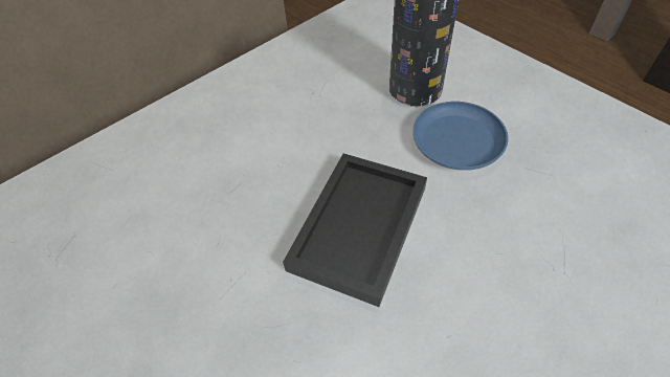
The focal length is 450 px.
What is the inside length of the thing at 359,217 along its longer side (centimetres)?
roughly 10 cm
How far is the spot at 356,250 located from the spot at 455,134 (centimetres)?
roughly 15 cm
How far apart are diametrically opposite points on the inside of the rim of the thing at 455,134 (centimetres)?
roughly 8 cm
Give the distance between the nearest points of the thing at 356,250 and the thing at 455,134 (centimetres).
roughly 2 cm
